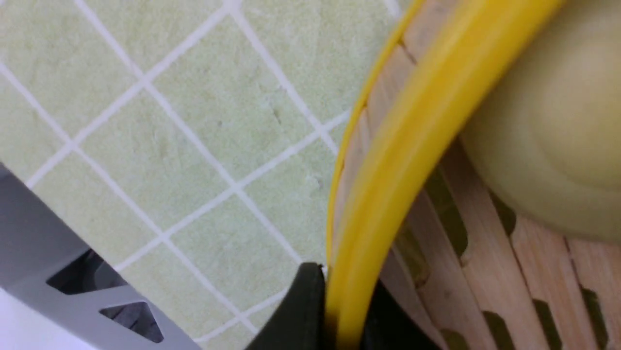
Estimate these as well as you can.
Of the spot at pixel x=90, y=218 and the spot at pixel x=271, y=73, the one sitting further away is the spot at pixel x=90, y=218.
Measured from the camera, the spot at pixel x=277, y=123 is 149 mm away.
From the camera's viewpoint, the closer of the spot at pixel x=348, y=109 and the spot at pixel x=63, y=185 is the spot at pixel x=348, y=109.
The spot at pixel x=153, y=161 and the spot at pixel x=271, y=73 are 56 mm apart.
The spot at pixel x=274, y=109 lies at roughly 147 mm from the camera.
